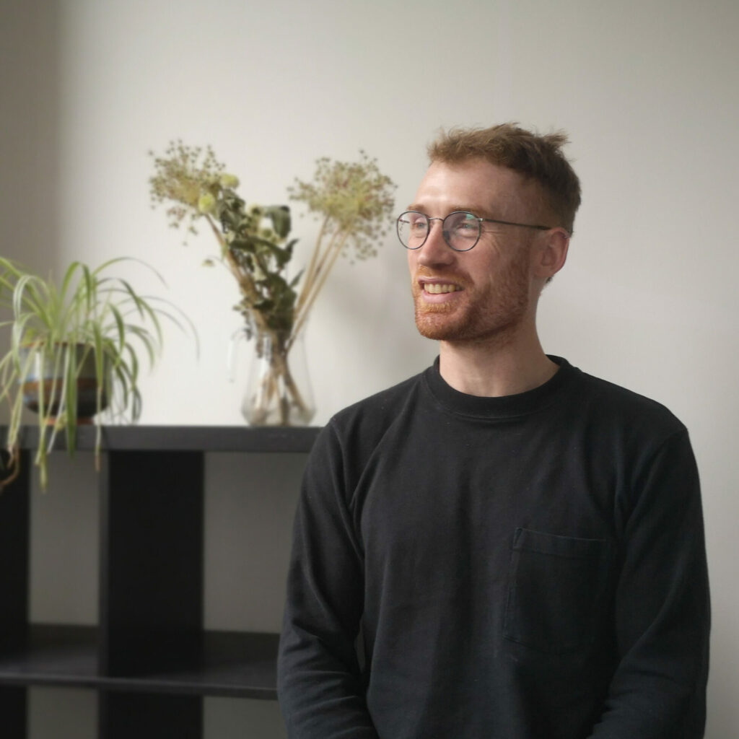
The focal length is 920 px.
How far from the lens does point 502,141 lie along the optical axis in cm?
138

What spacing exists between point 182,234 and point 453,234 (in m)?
0.98

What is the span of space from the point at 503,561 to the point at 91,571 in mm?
1260

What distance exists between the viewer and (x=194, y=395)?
2170mm

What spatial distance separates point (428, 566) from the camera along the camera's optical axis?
139 cm

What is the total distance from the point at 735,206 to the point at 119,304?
1.39m

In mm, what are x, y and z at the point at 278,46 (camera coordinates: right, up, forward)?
(-212, 751, 2129)

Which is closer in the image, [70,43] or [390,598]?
[390,598]

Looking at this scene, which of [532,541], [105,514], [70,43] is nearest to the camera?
[532,541]

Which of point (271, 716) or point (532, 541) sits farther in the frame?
point (271, 716)

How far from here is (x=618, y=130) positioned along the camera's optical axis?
196 centimetres

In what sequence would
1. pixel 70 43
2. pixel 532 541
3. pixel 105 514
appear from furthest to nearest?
1. pixel 70 43
2. pixel 105 514
3. pixel 532 541

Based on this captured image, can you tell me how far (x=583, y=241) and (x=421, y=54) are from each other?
56cm

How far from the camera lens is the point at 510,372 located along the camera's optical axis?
1.43 m

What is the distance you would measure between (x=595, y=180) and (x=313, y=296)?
66cm

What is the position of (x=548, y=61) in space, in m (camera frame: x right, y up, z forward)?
(0.39, 0.67, 2.00)

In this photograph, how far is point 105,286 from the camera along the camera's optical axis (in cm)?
219

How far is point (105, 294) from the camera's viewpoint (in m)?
2.20

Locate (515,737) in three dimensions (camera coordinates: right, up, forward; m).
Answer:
(0.21, -0.53, 1.31)

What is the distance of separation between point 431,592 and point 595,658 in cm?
26

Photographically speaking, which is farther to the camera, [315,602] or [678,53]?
[678,53]

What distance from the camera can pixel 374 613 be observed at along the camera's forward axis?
1.44m

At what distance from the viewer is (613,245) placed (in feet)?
6.44
